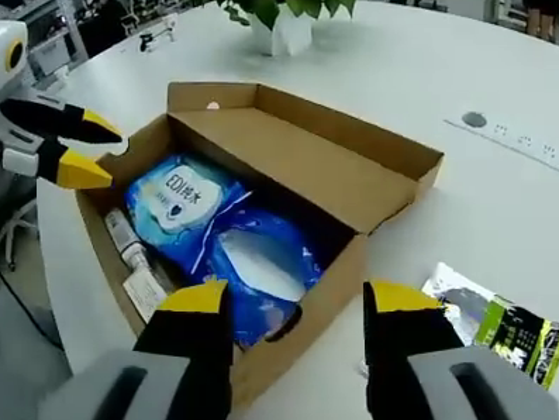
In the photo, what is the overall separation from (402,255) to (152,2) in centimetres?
626.9

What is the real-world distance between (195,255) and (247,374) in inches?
4.59

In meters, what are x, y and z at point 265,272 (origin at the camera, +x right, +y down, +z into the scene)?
(-0.011, 0.050, 0.230)

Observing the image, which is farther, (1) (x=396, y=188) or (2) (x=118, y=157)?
(2) (x=118, y=157)

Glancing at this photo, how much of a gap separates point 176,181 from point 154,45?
899 millimetres

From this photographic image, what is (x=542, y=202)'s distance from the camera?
0.244m

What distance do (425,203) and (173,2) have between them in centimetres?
603.4

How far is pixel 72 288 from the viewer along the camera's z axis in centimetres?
30.6

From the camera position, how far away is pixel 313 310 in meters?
0.182

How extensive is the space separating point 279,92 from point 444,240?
0.294 meters

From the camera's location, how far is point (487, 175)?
0.952 ft

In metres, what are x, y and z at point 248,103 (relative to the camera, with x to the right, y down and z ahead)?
(-0.049, -0.162, 0.434)

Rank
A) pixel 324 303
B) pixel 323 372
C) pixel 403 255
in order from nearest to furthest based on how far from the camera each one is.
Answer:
pixel 324 303 → pixel 323 372 → pixel 403 255

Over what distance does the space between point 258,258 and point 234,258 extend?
0.020 meters

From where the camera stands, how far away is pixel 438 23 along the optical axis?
62.4cm

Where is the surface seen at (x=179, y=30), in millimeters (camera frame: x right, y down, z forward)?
(-444, -742, 1043)

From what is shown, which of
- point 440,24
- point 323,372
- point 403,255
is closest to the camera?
point 323,372

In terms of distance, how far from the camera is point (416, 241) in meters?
0.267

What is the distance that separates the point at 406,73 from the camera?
1.539ft

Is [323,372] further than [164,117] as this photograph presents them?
No

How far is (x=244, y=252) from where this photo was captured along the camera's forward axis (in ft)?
0.799

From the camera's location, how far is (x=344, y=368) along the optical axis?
0.211 metres

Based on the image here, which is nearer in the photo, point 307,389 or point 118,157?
point 307,389
